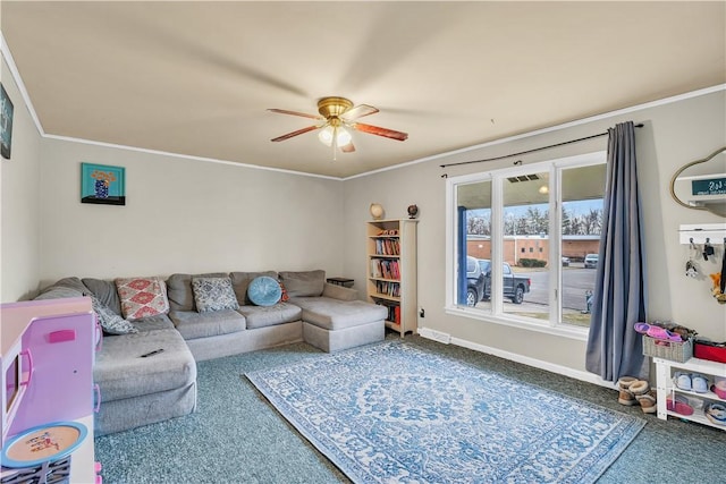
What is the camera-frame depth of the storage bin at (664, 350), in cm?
247.3
